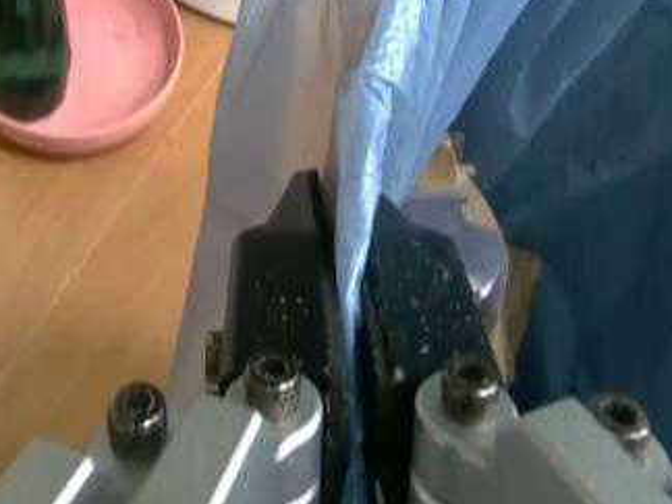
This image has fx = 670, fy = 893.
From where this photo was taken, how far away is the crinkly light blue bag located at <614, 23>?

0.203 m

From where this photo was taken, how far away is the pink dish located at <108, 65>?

0.627 m

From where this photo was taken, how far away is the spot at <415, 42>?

0.116 m

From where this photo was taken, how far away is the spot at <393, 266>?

0.108 m

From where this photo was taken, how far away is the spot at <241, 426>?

0.079 m

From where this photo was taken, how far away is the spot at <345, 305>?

0.107 m

